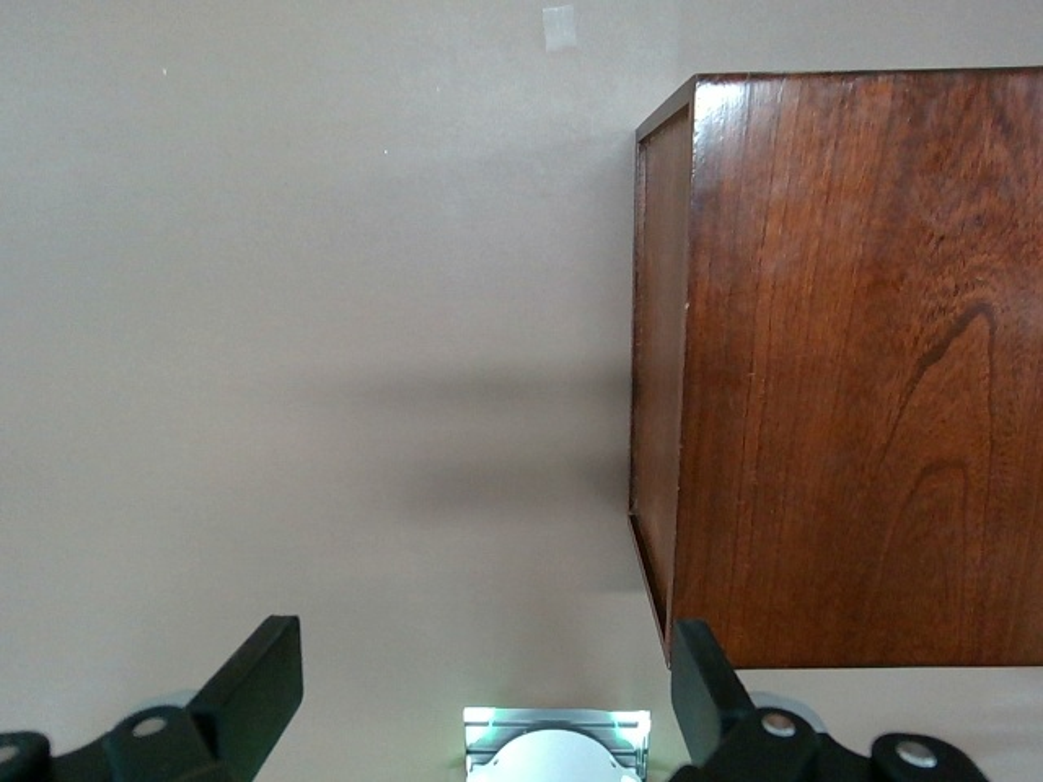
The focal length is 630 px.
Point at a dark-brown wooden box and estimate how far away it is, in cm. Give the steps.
Location: (838, 432)
Edges: (836, 74), (836, 665)
Size in pixels = 665 - 74 = 591 px
Physical size ≈ 34.1 cm
Distance from the camera = focal length × physical size / size in pixels = 630 × 34.1 / 591 = 36.4 cm
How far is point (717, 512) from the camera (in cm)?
36.7
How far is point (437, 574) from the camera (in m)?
0.62
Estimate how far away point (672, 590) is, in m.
0.38
